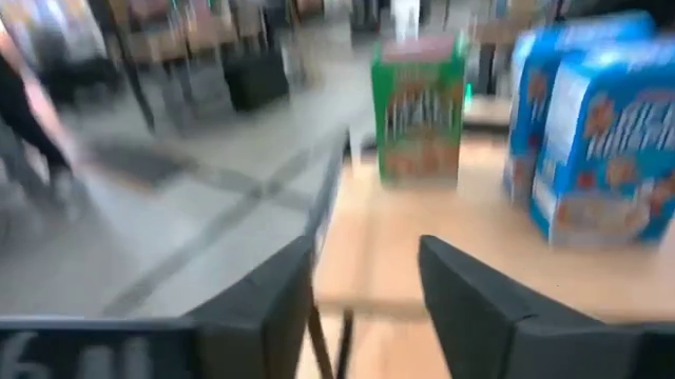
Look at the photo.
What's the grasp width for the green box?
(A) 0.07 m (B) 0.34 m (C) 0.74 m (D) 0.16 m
A
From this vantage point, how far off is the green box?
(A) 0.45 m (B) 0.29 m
B
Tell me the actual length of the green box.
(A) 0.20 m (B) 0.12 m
B
